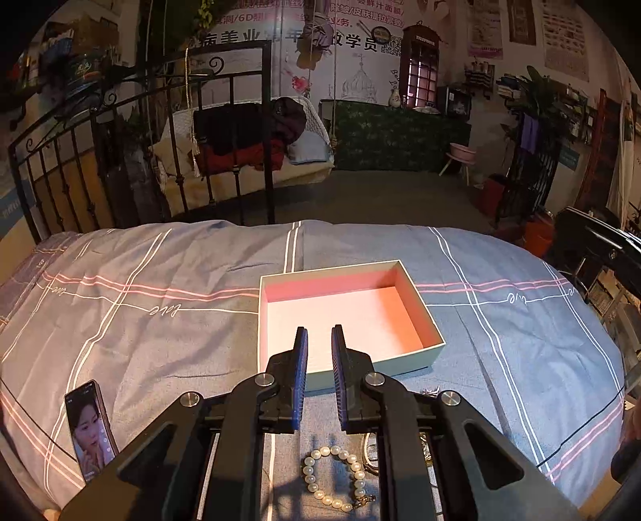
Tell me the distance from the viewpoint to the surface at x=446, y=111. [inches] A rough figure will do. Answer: Approx. 89 in.
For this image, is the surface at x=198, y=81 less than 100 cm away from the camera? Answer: Yes.
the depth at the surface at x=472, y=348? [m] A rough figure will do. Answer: Approx. 0.29 m.
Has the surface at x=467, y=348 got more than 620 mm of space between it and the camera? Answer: No.
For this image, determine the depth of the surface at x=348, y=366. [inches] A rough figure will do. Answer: Approx. 3 in.
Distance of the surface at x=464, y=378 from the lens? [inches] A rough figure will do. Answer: Approx. 10 in.
